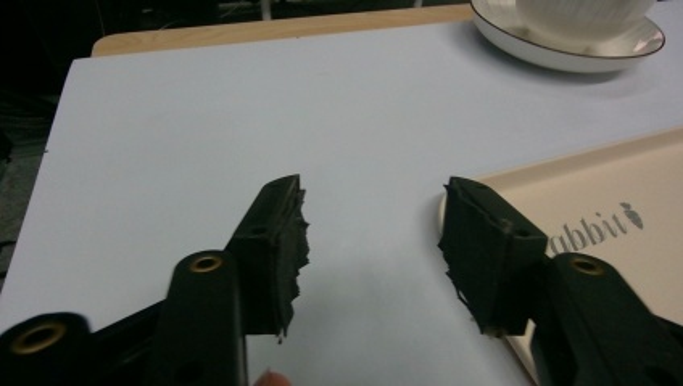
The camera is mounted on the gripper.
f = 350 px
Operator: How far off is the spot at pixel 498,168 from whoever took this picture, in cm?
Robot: 23.9 cm
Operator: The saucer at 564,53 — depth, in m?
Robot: 0.292 m
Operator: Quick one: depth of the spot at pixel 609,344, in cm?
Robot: 5.2 cm
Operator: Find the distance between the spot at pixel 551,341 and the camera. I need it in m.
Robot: 0.067 m
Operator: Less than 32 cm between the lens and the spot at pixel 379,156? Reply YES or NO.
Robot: YES
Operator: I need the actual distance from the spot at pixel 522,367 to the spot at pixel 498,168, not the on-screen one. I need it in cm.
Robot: 13.1 cm
